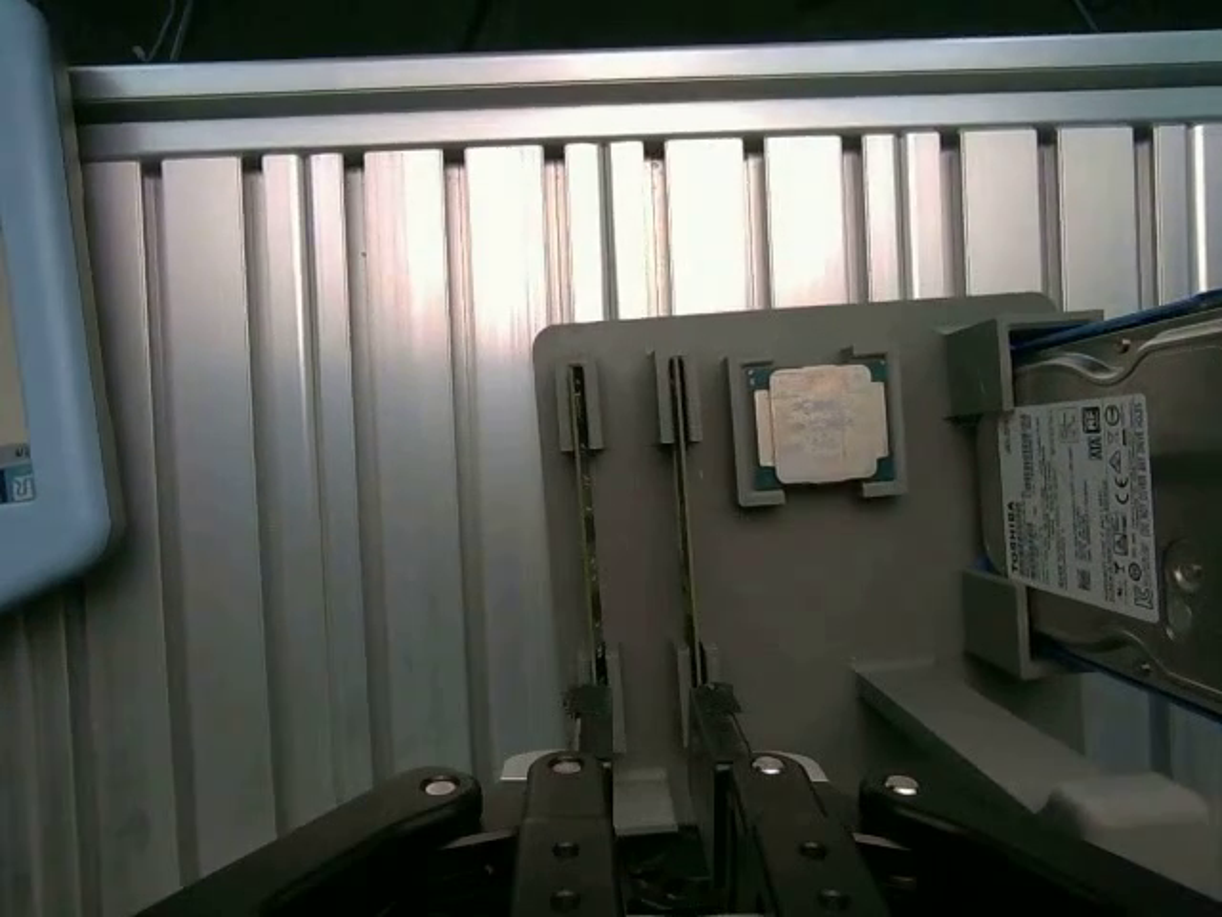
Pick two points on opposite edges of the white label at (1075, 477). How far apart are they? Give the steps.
Actual size ≈ 6.1 cm
Edges: (1070, 401), (1084, 600)
Size in pixels = √((1084 − 1070)² + (600 − 401)²) = 199 px
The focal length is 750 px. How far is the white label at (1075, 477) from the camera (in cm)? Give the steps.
Distance = focal length × actual size / size in pixels = 750 × 6.1 / 199 = 23.0 cm
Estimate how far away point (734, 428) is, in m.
0.284
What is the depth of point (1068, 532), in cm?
23.5
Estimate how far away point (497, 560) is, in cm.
29.7
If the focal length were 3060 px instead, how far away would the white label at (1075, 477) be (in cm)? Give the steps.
Distance = focal length × actual size / size in pixels = 3060 × 6.1 / 199 = 93.8 cm
